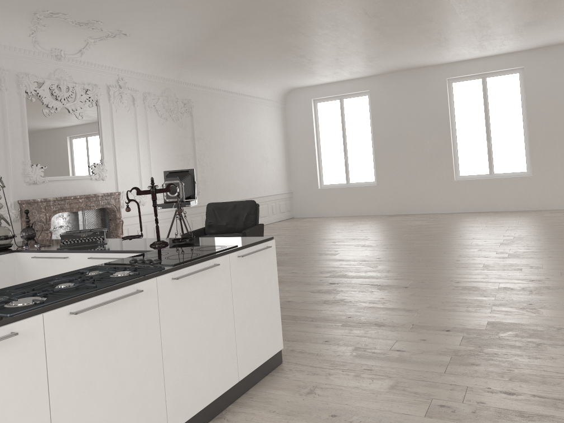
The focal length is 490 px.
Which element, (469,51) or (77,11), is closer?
(77,11)

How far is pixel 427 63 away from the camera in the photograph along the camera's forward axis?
12120 millimetres

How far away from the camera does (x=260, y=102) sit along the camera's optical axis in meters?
13.3

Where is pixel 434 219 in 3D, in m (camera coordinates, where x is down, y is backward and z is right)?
(0.17, -11.63, 3.57)

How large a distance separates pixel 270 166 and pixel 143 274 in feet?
37.5

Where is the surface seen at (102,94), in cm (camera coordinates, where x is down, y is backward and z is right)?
(-204, -846, -313)

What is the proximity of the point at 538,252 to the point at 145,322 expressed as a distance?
5.98 metres

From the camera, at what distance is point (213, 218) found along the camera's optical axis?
7.63 meters

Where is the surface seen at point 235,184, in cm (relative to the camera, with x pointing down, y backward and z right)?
(-67, -1212, -114)

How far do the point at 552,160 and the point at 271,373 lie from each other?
10627mm

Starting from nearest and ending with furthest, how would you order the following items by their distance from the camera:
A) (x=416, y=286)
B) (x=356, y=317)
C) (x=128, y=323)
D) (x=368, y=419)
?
1. (x=128, y=323)
2. (x=368, y=419)
3. (x=356, y=317)
4. (x=416, y=286)

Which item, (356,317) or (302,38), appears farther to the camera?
(302,38)

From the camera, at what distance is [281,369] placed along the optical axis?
343cm

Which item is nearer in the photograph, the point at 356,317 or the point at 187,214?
the point at 356,317

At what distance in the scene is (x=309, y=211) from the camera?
1459cm

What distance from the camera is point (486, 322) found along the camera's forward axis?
4.05m

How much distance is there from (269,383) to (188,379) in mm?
757

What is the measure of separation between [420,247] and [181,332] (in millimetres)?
5927

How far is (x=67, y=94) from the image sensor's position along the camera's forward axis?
782cm

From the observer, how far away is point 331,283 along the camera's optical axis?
5.85 meters

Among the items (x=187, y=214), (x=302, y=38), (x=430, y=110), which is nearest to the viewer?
(x=302, y=38)

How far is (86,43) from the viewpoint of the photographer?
7952mm

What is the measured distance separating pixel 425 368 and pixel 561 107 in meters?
10.4
